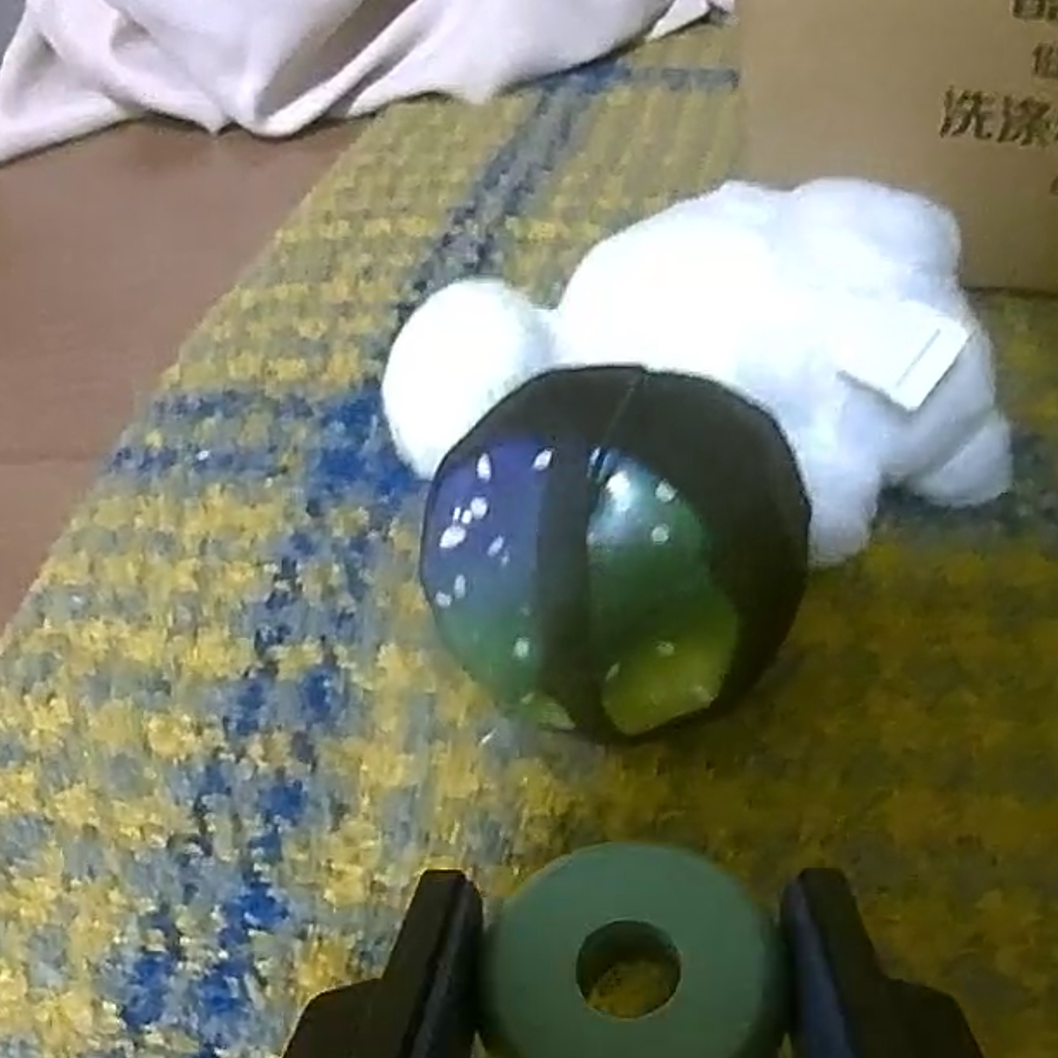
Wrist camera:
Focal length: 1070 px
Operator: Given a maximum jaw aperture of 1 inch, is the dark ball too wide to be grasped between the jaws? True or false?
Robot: True
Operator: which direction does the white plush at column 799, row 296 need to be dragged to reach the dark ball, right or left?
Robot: Left
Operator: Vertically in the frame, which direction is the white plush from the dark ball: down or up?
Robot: Up
